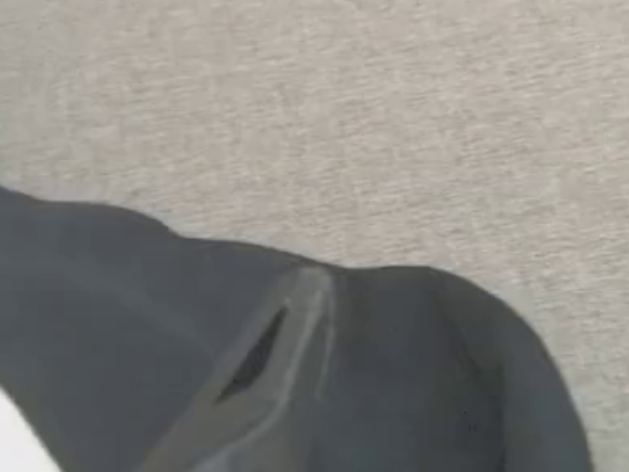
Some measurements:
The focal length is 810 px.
I want the one farther from the camera, pixel (572, 325) or pixel (314, 191). Use a full sentence.
Answer:
Between pixel (572, 325) and pixel (314, 191), the object deeper in the scene is pixel (314, 191).
Is the gap between the camera and pixel (69, 309) smaller than 30 cm?
Answer:
Yes
Verify: pixel (621, 267) has smaller depth from the camera than pixel (363, 159).
Answer:
Yes
how far apart pixel (621, 267) and pixel (191, 41)
Use a full sentence.
Answer:
The straight-line distance between pixel (621, 267) and pixel (191, 41) is 13.2 cm.
Tell me the distance from the camera to pixel (191, 41). Use a full sentence.
Answer:
From where the picture was taken, pixel (191, 41) is about 23.2 cm away.
What is the distance between the camera and pixel (603, 8)? Use a full sentence.
Answer:
Seen from the camera, pixel (603, 8) lies at a depth of 21.6 cm.
